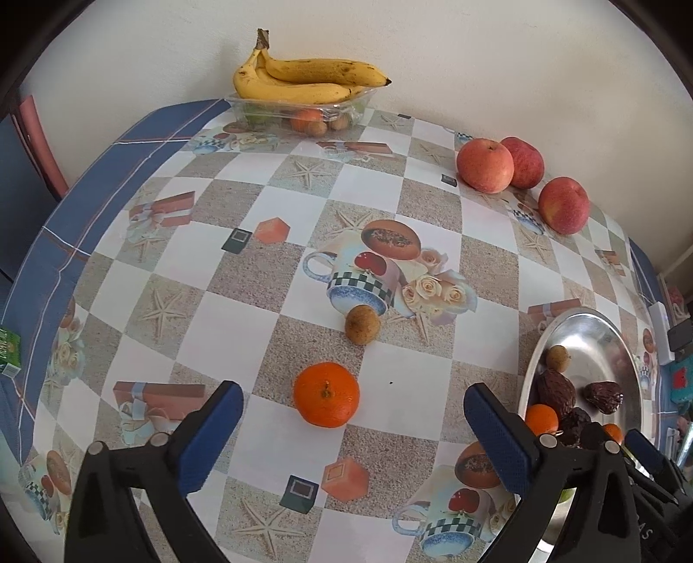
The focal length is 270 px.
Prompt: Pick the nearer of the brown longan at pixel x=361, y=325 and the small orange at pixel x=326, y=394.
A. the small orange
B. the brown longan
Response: A.

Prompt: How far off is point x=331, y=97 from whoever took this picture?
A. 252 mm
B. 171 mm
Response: A.

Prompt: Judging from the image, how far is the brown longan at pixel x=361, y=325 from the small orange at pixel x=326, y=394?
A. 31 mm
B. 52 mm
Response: B.

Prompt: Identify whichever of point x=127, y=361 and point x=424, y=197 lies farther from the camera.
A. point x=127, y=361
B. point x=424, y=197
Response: B.

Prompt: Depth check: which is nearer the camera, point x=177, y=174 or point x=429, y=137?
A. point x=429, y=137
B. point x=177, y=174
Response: B.

